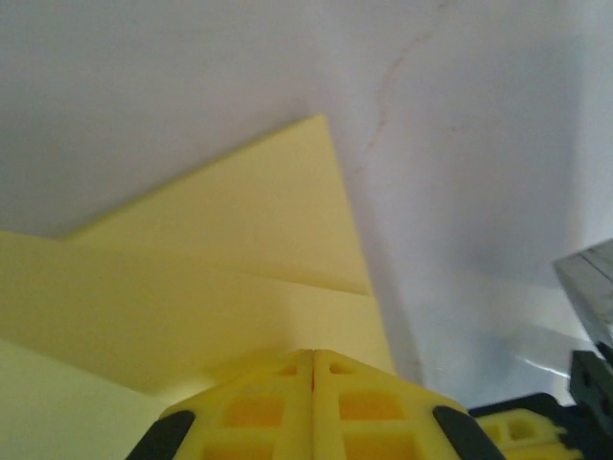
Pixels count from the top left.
Q1. Which one's nearer, the surface at column 590, row 182 or the surface at column 320, row 194?
A1. surface at column 320, row 194

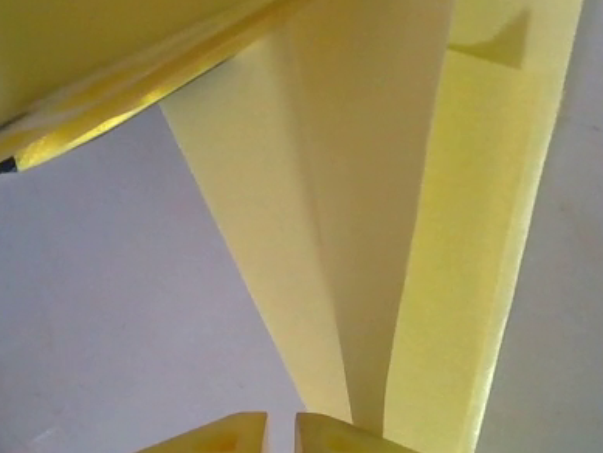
Q2. Which one's nearer, the surface at column 492, row 166 or the surface at column 106, row 377?
A2. surface at column 492, row 166

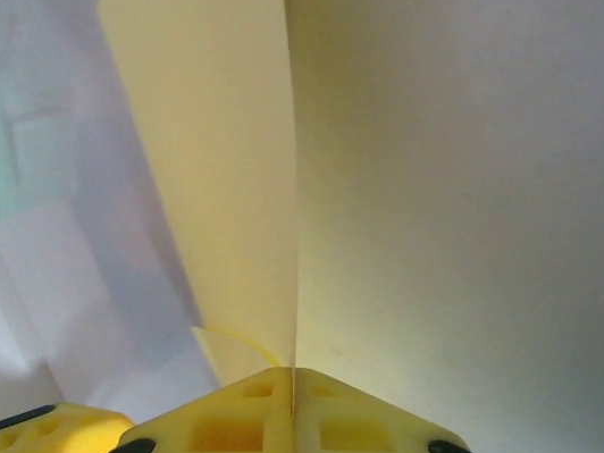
Q3. Which one's nearer, the surface at column 49, row 249 or the surface at column 506, row 184?
A3. surface at column 506, row 184

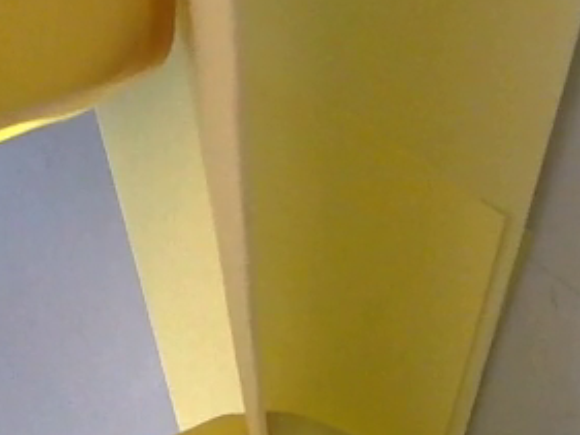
Q4. Which one's nearer, the surface at column 27, row 190 or the surface at column 170, row 326?
A4. surface at column 170, row 326

